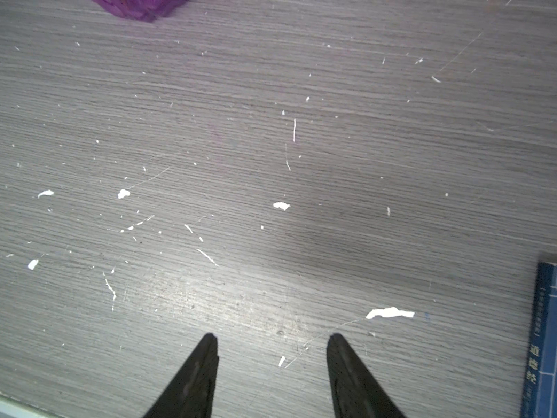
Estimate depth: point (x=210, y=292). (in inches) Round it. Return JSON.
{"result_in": 7}
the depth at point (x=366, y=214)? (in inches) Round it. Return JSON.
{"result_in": 7}
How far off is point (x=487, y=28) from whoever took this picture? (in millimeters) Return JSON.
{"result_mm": 174}
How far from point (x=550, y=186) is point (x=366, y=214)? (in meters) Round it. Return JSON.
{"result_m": 0.13}
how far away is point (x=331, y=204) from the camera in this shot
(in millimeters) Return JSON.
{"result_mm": 182}
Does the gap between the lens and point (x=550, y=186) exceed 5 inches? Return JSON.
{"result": true}
